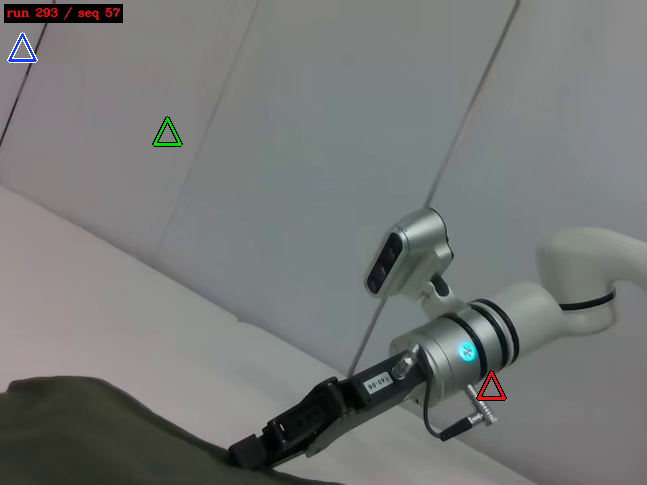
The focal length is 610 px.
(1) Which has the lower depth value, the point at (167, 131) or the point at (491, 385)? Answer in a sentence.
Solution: The point at (491, 385) sits closer.
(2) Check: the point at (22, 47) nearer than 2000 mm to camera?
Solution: yes
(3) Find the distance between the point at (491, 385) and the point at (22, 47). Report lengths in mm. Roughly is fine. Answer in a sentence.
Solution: They're about 964 mm apart.
